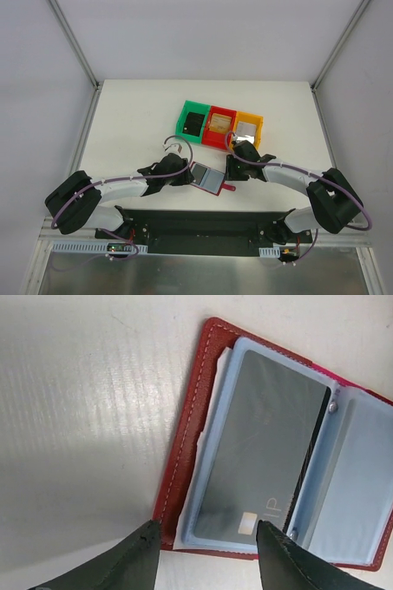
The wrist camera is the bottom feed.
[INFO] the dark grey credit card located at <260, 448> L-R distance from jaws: Right: 2.6 centimetres
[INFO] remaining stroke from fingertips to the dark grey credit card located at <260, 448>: 3.8 centimetres
